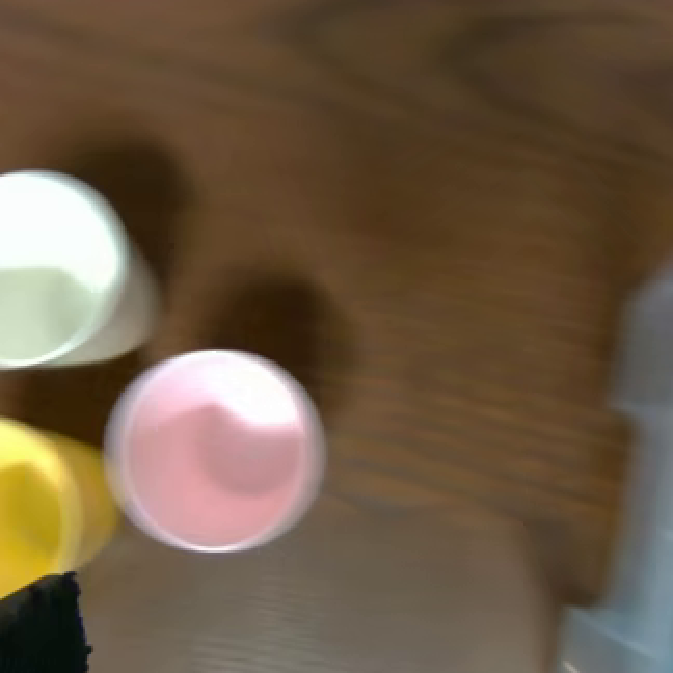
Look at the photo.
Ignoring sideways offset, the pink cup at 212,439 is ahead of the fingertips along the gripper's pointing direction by 0.21 metres.
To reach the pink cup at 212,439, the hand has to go left.
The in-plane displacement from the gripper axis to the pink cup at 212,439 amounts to 0.09 metres left and 0.11 metres down.
